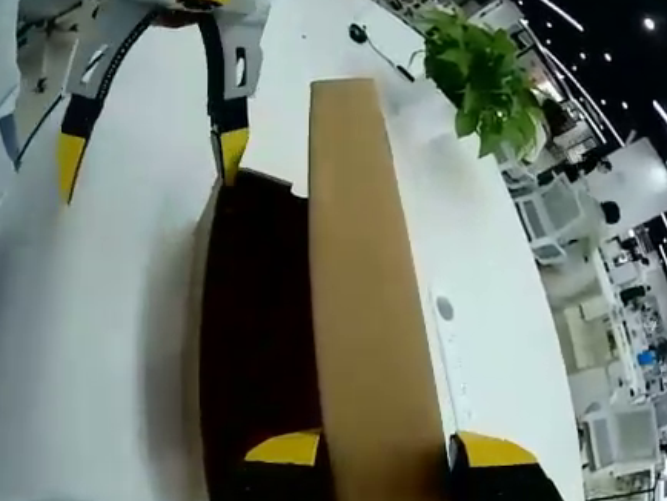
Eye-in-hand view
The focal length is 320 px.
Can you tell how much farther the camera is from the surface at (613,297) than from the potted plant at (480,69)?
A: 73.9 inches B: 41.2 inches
A
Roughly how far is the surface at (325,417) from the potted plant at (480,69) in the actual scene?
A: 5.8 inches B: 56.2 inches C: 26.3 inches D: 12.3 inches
C
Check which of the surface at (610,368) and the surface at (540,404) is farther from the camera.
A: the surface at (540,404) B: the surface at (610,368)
B
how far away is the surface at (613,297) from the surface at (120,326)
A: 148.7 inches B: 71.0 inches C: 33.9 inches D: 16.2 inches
A
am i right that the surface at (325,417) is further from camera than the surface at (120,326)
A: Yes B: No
B
